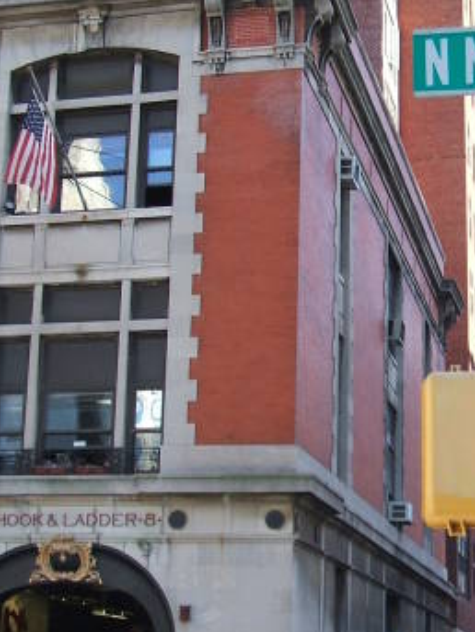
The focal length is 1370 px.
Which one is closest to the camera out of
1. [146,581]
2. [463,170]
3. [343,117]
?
[146,581]

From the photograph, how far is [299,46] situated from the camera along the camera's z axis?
24767mm

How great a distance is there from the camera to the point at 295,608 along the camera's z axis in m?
22.6

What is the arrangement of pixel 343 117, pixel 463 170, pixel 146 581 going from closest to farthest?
pixel 146 581, pixel 343 117, pixel 463 170

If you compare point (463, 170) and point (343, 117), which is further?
point (463, 170)

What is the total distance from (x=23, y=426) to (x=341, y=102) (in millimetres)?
9643

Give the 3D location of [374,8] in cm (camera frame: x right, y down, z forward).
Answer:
(553, -1239, 5505)

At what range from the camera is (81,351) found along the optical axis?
2521 cm

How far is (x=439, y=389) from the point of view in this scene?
13.1 feet

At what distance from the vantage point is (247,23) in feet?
83.0

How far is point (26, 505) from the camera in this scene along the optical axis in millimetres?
23999

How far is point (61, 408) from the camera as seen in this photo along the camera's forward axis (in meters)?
24.9

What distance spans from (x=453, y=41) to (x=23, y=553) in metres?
19.3

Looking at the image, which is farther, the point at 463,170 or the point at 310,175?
the point at 463,170

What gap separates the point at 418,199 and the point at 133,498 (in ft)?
65.4

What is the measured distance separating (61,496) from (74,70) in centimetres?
833

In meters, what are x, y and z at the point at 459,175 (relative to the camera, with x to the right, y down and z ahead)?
(9.10, -5.74, 56.17)

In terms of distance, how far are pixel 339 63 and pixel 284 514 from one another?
9.93m

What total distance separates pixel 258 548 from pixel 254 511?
602mm

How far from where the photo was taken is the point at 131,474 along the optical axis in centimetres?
2377

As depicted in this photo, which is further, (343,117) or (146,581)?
(343,117)

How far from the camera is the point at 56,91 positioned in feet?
86.2

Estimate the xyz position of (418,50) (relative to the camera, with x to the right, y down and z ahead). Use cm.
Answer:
(80, -117, 602)
